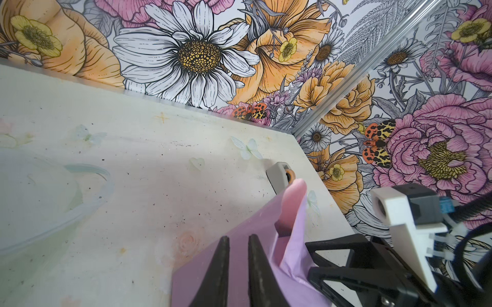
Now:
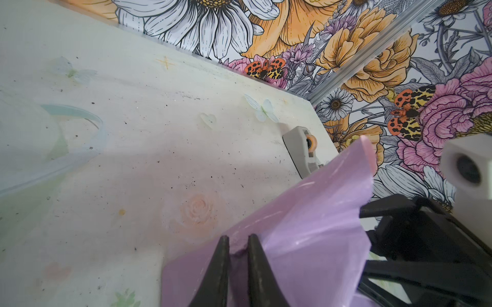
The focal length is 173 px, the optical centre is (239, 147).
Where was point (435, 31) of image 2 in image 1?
[387, 76]
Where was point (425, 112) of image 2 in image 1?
[391, 142]
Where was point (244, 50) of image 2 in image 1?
[230, 99]
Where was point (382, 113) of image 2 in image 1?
[357, 144]
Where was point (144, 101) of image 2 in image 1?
[144, 153]
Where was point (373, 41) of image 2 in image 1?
[340, 84]
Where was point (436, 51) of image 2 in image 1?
[390, 92]
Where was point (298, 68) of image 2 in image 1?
[279, 109]
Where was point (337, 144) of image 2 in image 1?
[321, 173]
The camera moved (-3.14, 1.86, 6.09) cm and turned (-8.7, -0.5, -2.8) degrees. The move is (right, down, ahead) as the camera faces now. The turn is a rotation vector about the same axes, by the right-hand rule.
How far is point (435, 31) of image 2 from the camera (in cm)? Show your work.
In image 1: (387, 76)
Lens distortion: small, but non-square pixels can throw off triangulation
Estimated depth ≈ 50.1 cm
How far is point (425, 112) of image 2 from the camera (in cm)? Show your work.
In image 1: (391, 142)
Lens distortion: small
Corrected for the turn = (391, 142) rotated by (8.7, 0.5, 2.8) degrees = (396, 123)
Parallax in x = 396 - 425 = -29 px
Pixels from centre = 396 - 239 = 157 px
Depth = (focal length * move right - pixels from centre * move ahead) / parallax = (173 * (-3.14) - 157 * 6.09) / (-29) = (-543.22 - 956.13) / (-29) = -1499.35 / (-29) = 51.7 cm
